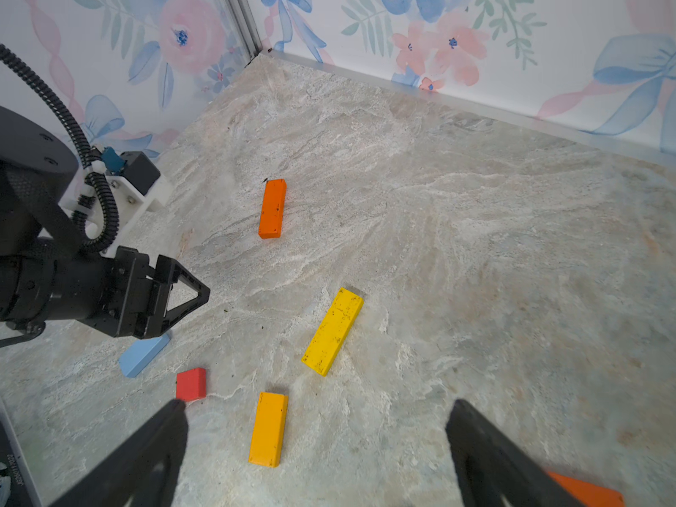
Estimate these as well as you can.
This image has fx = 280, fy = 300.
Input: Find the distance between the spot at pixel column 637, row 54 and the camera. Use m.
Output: around 0.330m
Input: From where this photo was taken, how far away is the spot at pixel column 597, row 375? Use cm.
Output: around 27.7cm
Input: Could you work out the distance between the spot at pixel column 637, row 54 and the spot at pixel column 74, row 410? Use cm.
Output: around 76.3cm
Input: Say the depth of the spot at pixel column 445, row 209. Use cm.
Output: around 37.5cm
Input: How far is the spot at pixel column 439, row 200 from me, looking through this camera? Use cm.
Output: around 38.3cm
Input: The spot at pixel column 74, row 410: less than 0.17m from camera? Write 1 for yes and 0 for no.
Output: 0
